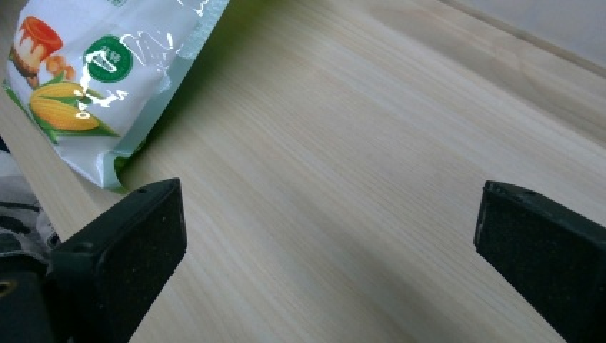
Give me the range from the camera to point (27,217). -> 9.2 inches
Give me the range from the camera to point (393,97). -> 6.9 inches
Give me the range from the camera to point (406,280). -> 5.6 inches
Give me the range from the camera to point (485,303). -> 5.2 inches
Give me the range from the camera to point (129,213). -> 2.7 inches
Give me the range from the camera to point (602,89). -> 5.9 inches
